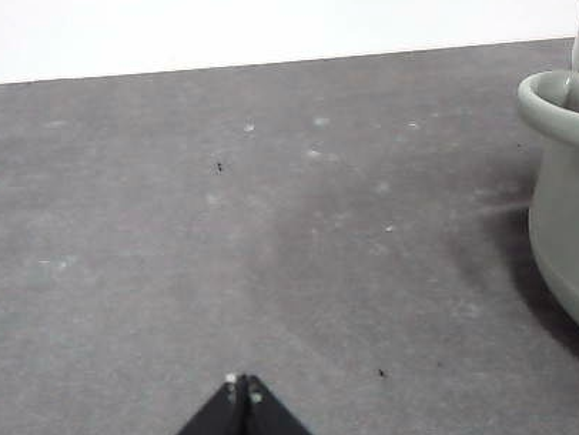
The depth of pixel [457, 30] is 0.775 m.
The camera is separated from pixel [414, 147] by 0.534 m.
Comparing pixel [263, 362] and pixel [334, 224], the more distant object is pixel [334, 224].
The distance between the lens and pixel [12, 294] is 0.366 m.
The range from the camera to pixel [374, 382] is 0.299 m.
The depth of pixel [120, 297] is 0.361 m.
